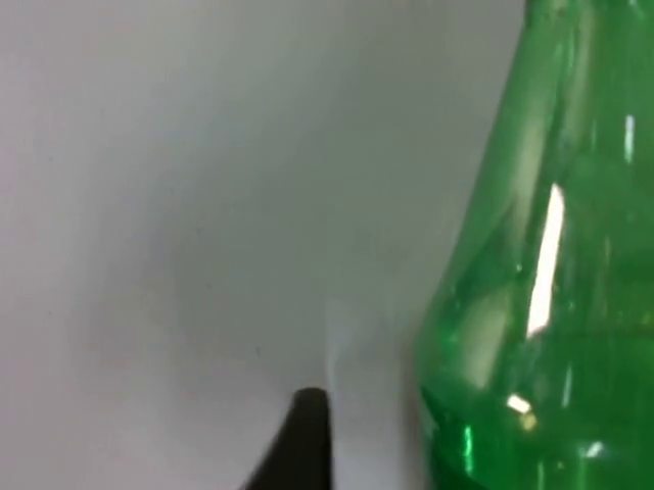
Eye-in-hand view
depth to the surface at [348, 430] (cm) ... 12.7
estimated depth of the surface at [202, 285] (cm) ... 12.1
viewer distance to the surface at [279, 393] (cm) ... 12.7
